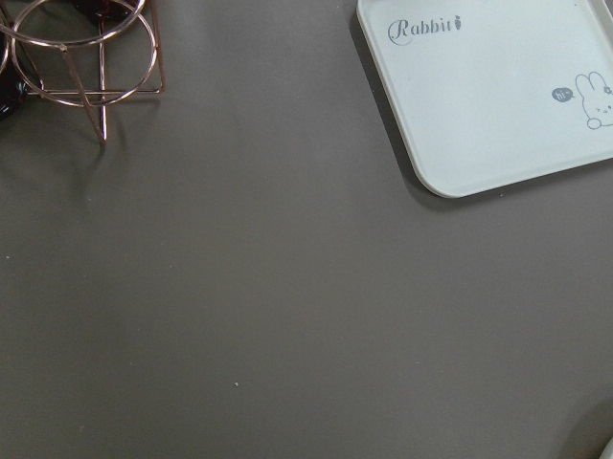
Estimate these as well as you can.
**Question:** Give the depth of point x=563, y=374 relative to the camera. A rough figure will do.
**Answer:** Depth: 38 cm.

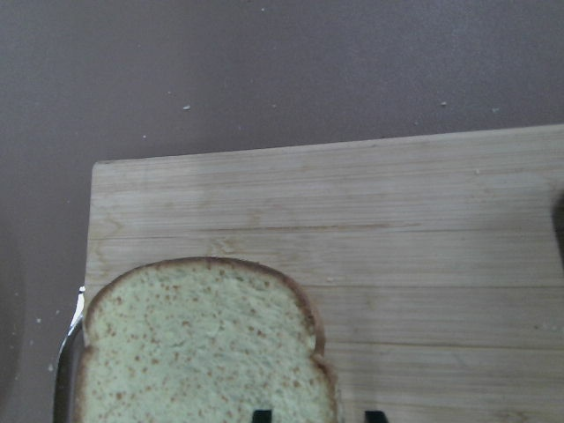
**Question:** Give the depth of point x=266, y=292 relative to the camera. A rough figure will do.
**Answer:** Depth: 16 cm.

